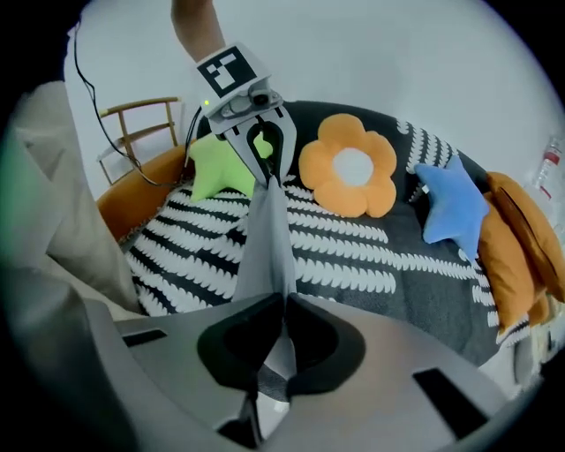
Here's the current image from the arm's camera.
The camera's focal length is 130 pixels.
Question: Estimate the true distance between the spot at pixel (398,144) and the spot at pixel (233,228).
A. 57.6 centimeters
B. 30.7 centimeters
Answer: A

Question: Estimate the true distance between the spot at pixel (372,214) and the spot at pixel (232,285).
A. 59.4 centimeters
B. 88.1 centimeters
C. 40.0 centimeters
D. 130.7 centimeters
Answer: C

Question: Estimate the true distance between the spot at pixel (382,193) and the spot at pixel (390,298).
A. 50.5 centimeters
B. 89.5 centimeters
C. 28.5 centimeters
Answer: C

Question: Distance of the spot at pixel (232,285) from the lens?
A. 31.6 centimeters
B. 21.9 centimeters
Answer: B

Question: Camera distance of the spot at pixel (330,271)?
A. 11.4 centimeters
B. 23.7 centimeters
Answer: B

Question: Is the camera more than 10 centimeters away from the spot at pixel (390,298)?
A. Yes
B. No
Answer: A

